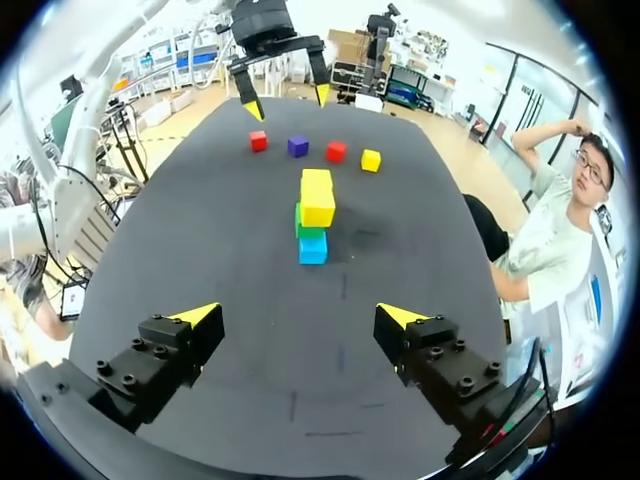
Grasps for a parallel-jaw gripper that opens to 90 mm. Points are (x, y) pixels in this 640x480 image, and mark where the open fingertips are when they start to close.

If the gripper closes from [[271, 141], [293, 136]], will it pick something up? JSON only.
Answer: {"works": false, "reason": "misses"}

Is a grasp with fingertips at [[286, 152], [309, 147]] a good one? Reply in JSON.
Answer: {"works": true}

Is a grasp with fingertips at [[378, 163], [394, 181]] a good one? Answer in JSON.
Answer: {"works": false, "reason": "finger_hits_object"}

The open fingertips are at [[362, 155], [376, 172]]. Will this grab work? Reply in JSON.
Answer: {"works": true}

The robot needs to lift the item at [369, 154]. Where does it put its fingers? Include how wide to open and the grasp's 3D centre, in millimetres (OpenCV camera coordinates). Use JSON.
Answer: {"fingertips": [[353, 158], [385, 169]], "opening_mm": 67, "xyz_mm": [121, -136, 387]}

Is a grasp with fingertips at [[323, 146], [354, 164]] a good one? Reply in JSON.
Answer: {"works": true}

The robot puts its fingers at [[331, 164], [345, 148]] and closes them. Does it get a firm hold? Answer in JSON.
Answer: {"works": true}

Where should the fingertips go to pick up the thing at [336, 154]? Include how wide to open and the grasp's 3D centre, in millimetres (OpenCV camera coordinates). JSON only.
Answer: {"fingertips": [[323, 150], [349, 159]], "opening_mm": 55, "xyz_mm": [57, -155, 395]}

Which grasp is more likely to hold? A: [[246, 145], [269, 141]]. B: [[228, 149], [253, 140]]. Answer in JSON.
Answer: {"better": "A", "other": "finger_hits_object"}

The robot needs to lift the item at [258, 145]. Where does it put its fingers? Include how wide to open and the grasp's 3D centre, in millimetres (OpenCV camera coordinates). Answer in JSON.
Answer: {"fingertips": [[246, 146], [270, 142]], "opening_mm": 51, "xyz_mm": [-102, -184, 402]}

